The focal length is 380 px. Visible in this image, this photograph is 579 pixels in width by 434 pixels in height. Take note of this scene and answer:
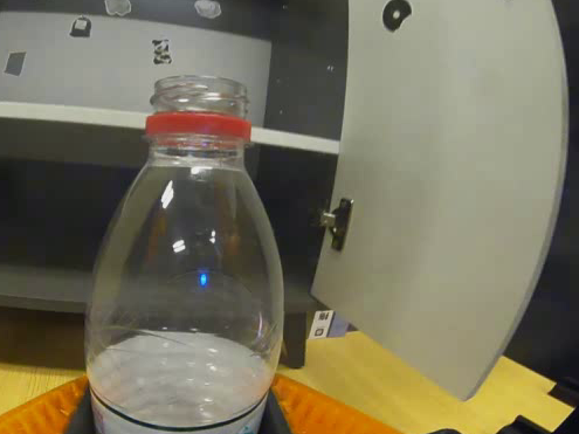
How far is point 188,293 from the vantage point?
85mm

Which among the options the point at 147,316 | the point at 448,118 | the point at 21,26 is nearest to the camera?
the point at 147,316

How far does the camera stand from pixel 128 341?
83mm

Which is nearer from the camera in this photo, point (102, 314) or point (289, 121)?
point (102, 314)

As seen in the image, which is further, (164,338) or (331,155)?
(331,155)

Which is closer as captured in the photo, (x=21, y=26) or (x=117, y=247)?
(x=117, y=247)

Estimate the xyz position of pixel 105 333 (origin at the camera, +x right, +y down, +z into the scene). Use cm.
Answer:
(-4.5, 3.6, 8.4)

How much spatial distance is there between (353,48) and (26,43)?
494 mm

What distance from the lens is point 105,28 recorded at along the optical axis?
1.566 feet

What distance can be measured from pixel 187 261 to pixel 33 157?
0.52m

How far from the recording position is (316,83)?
1.596ft

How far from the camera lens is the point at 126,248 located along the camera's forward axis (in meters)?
0.09

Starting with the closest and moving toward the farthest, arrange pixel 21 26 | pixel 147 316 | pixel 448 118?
pixel 147 316 < pixel 448 118 < pixel 21 26

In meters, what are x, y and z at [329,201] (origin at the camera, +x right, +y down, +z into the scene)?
(0.047, -0.019, 0.434)

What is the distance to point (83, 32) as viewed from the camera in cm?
46.2

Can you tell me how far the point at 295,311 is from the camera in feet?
1.35

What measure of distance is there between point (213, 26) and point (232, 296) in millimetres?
618

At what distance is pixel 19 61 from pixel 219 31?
34.5 centimetres

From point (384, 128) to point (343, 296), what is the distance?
0.20 metres

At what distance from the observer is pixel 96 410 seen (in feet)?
0.29

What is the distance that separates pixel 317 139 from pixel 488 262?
0.805ft

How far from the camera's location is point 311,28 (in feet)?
1.59

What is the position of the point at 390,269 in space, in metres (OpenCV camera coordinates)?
(0.096, 0.055, 0.339)
